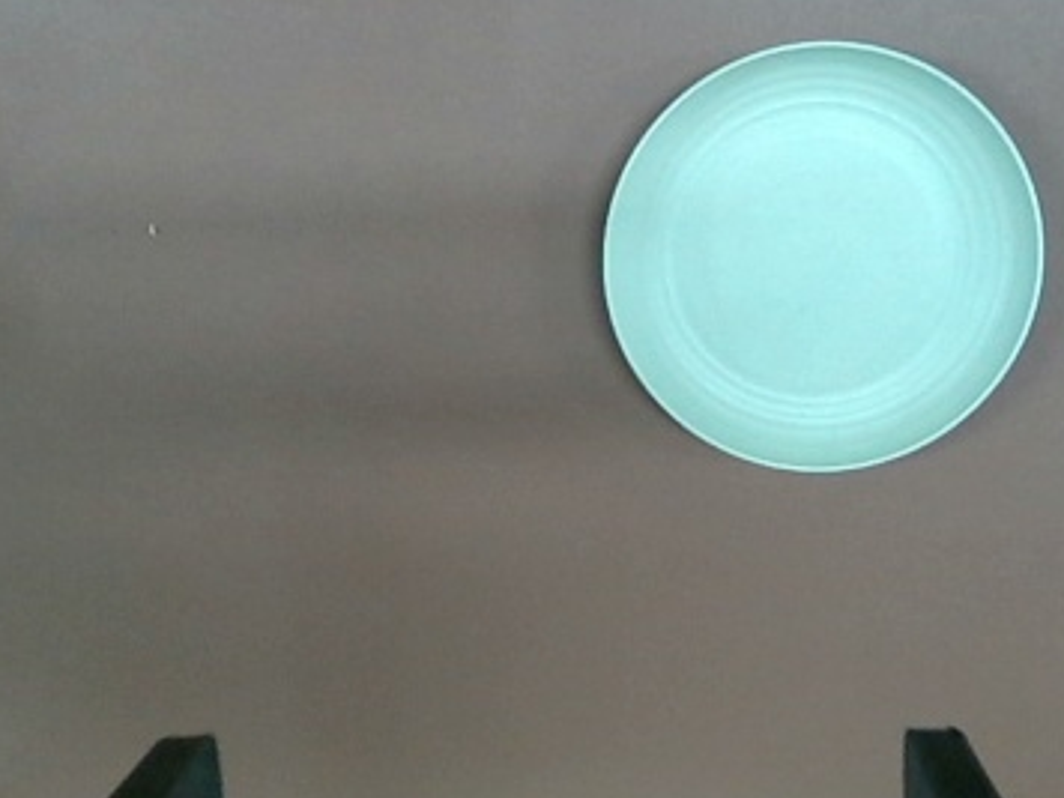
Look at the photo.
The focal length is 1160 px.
Find the true width of the green plate. Report lengths in millimeters. Answer: 224 millimeters
Depth of the green plate from the viewer (millimeters)? Answer: 608 millimeters
